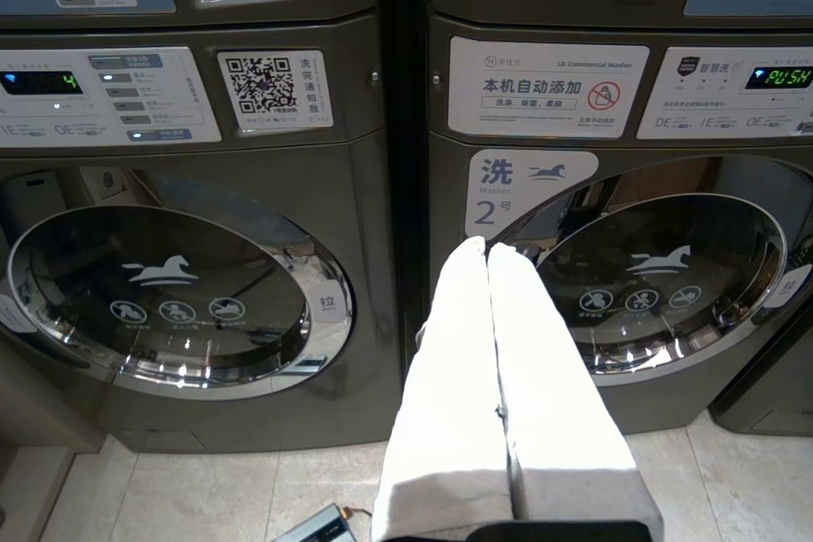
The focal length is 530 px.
The side of the image the sticker must move toward to reach the washer is the right.
The way the floor tile must go, vertically in the frame, to land at the sticker is up.
The depth of the sticker relative to the floor tile, from the camera's perspective: closer.
The horizontal direction the sticker must move in the image to reach the floor tile is right.
The vertical direction in the picture that takes the floor tile to the washer is up.
